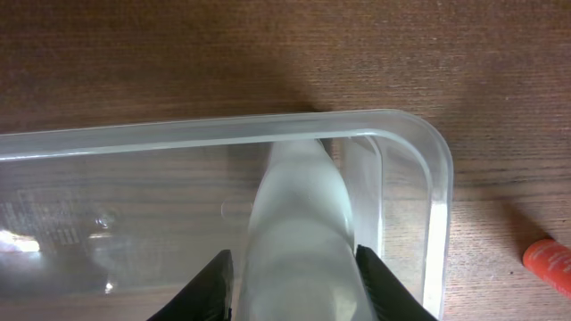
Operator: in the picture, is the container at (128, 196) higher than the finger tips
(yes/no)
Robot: yes
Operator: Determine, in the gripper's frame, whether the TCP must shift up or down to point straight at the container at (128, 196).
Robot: down
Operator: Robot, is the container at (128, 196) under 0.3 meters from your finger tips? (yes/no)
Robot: yes
